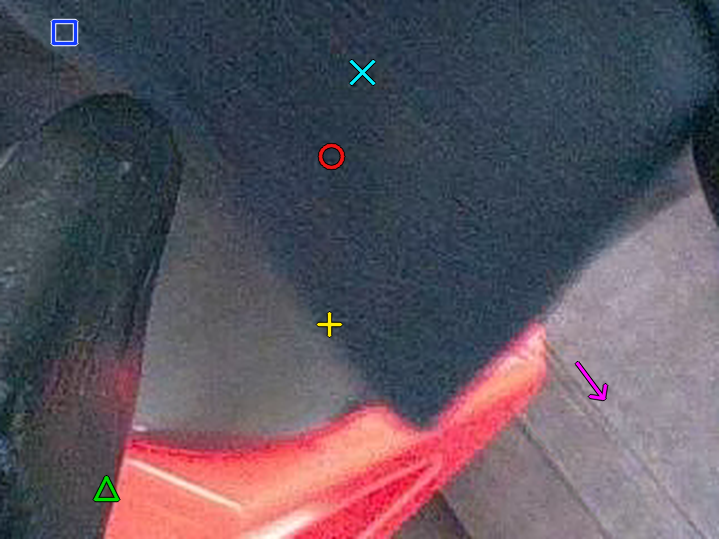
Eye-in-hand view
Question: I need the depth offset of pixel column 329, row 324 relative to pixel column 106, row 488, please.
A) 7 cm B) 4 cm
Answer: B) 4 cm

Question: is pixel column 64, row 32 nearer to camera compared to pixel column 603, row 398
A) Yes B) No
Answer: A) Yes

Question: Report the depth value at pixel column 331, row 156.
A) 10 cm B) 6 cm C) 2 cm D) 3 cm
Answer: A) 10 cm

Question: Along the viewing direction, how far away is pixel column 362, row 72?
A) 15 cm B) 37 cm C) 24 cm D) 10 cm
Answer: D) 10 cm

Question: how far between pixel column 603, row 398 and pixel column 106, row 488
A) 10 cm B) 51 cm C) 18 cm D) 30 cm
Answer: B) 51 cm

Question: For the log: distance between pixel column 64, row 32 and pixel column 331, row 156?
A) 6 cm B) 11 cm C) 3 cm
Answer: C) 3 cm

